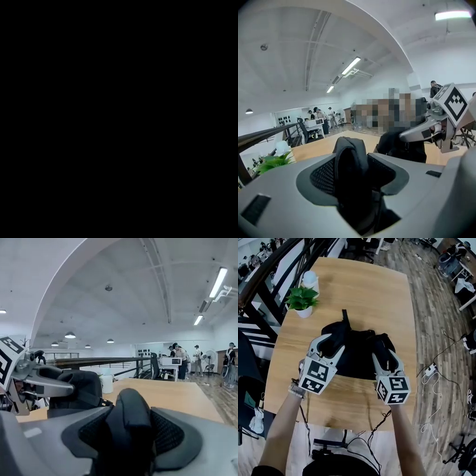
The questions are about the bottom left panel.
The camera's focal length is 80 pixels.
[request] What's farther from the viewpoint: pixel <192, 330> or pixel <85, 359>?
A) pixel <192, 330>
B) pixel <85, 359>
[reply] A)
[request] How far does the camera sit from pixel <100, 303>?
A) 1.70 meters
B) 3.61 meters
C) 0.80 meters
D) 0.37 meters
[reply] B)
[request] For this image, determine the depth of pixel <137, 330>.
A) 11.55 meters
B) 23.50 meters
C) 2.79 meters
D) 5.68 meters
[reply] D)
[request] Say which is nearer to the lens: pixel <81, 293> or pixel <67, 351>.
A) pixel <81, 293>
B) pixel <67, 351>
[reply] A)
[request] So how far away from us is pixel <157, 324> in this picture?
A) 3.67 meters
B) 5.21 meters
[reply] B)
